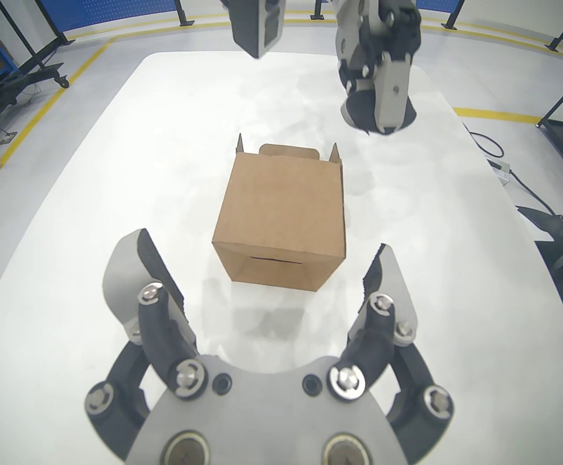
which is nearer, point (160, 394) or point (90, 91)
Point (160, 394).

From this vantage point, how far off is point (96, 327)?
Point (96, 327) sits about 17.5 centimetres away.

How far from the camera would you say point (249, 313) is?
Depth: 18.3 centimetres.

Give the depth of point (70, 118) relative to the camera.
Roughly 139.2 centimetres from the viewpoint.

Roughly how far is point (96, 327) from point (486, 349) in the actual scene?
approx 34.3 centimetres

